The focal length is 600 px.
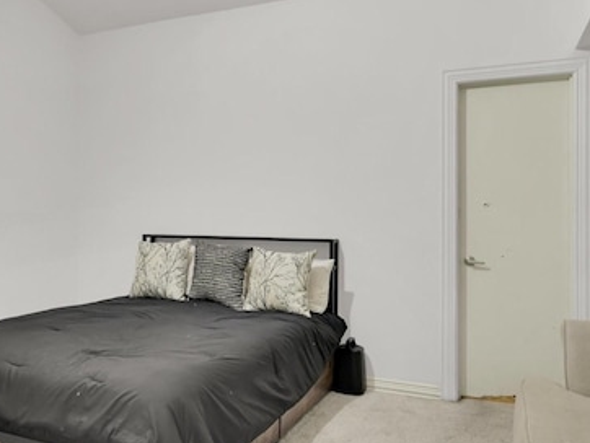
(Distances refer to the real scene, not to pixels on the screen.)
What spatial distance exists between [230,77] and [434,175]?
1.66 meters

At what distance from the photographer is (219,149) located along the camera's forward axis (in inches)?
177

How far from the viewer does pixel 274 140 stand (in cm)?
433

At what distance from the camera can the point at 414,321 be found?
397 centimetres

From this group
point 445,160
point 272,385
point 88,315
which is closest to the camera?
point 272,385

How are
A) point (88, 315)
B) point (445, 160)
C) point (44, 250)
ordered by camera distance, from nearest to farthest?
point (88, 315) → point (445, 160) → point (44, 250)

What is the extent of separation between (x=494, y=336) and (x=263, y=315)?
1489 mm

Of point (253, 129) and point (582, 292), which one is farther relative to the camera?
point (253, 129)

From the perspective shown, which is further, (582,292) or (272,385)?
(582,292)

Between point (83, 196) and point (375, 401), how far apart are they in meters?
2.92

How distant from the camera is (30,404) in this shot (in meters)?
2.16

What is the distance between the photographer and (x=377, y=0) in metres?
4.09

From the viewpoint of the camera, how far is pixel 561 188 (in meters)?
3.81

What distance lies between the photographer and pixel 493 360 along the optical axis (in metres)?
3.94

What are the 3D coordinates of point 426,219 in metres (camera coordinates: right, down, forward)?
(0.81, -0.01, 3.94)

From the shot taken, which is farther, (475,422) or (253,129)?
(253,129)

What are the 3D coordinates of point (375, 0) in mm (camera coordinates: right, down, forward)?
(517, -1463, 4091)

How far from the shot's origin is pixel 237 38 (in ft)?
14.6

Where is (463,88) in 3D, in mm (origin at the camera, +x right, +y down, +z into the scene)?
(1051, -843, 3991)

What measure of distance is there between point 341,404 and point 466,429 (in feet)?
2.40

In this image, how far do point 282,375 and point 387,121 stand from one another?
6.32 feet

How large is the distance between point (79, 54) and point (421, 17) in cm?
285

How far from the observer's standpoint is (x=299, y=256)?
3.81 metres
